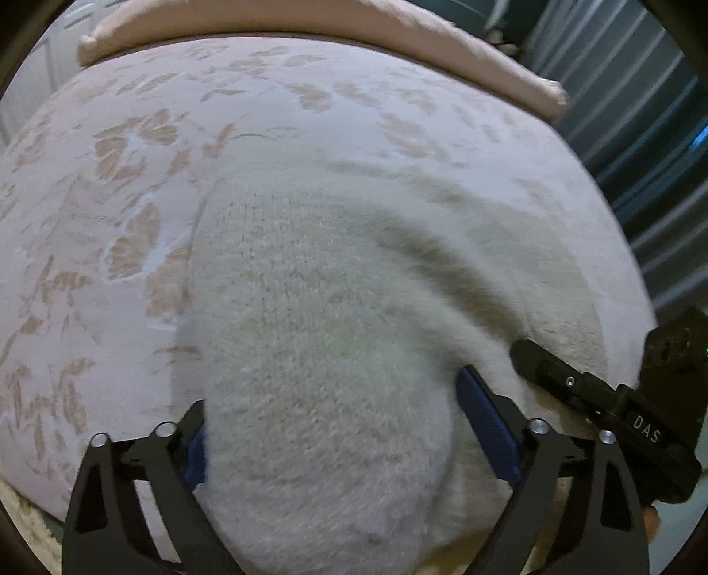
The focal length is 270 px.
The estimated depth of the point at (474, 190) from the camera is 0.287 meters.
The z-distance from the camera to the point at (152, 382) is 0.124 meters.
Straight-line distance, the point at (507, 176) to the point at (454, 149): 0.103 meters.
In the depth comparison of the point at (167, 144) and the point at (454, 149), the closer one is the point at (167, 144).
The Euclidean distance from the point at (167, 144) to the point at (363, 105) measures 0.253 meters.
